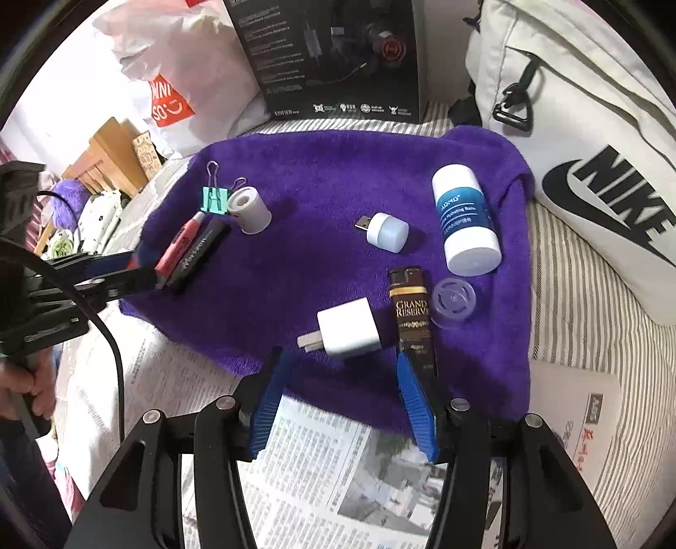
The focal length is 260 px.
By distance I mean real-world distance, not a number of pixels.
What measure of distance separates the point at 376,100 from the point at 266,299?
0.253 meters

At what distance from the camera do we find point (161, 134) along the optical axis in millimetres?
276

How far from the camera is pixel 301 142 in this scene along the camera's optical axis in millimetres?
222

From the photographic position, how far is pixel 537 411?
11.3 cm

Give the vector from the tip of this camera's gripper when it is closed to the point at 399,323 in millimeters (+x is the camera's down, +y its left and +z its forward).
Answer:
(-16, -31, 16)

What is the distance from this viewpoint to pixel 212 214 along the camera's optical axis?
0.776 feet

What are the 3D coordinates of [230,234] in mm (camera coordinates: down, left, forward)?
(-49, 103, 219)

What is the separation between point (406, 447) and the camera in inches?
4.98

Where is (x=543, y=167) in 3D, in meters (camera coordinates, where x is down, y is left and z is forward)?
(-0.093, -0.155, 0.142)

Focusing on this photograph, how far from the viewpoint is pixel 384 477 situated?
4.73 inches

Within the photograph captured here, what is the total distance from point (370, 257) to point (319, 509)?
0.172 m

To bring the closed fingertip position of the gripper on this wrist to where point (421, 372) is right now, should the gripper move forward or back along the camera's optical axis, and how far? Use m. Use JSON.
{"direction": "back", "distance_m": 0.035}

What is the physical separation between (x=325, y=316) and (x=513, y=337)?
0.101 meters

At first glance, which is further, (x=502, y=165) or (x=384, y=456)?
(x=502, y=165)

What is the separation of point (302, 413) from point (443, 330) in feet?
0.328

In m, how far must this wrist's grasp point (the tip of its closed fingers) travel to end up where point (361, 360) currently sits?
0.023

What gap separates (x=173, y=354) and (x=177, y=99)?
299 mm

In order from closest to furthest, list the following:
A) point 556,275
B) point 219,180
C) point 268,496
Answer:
point 268,496 → point 556,275 → point 219,180

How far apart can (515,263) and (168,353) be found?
268 mm

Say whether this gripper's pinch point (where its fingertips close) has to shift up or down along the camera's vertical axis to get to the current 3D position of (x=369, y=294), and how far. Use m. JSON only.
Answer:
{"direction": "up", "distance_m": 0.032}

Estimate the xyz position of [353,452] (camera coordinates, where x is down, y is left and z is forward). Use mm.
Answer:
(97, -6, 131)

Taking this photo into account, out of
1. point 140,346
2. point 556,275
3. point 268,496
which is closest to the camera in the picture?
point 268,496

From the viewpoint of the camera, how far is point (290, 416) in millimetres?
147

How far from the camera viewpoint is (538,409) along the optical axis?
0.113 m

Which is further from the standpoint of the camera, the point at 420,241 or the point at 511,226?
the point at 420,241

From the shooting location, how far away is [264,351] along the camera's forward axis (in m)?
0.164

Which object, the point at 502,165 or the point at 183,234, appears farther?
the point at 183,234
